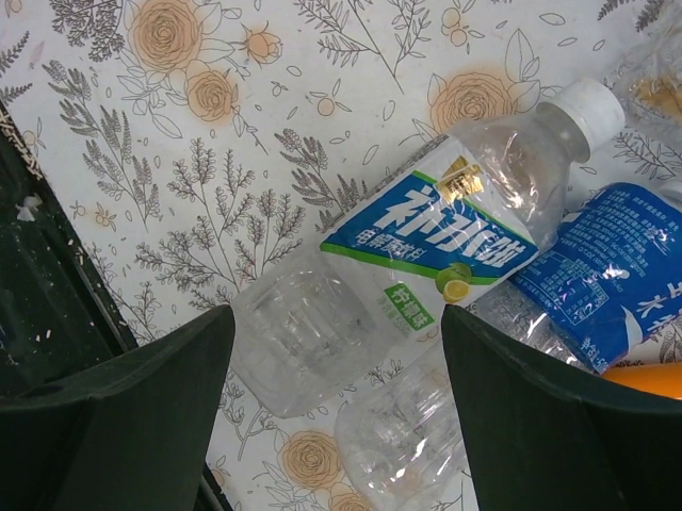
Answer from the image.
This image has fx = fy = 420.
Checking: how far is the white cap at pixel (591, 106) from my camera right now (centimetres)?
17

For my depth test, please say which of the spot at (540, 135) and the plain bottle at pixel (410, 432) is the farther object.
plain bottle at pixel (410, 432)

the camera and the blue-labelled bottle at pixel (607, 267) more than 10cm apart? Yes or no?
yes

